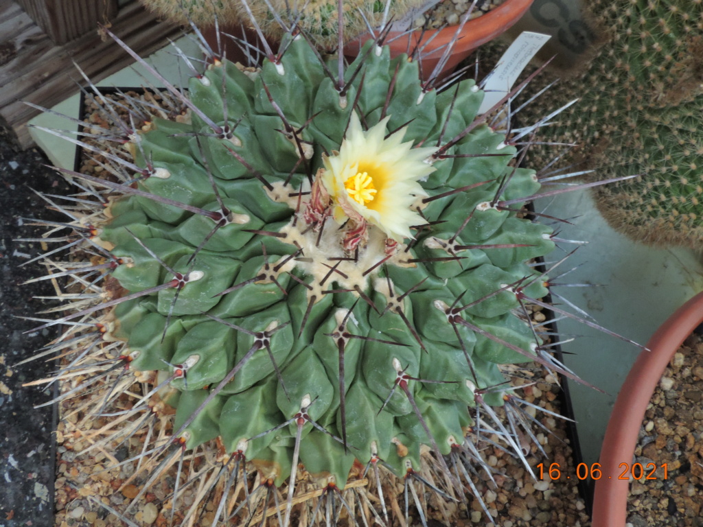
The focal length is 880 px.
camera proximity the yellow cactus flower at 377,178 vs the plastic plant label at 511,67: the yellow cactus flower
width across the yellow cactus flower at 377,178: 40 mm
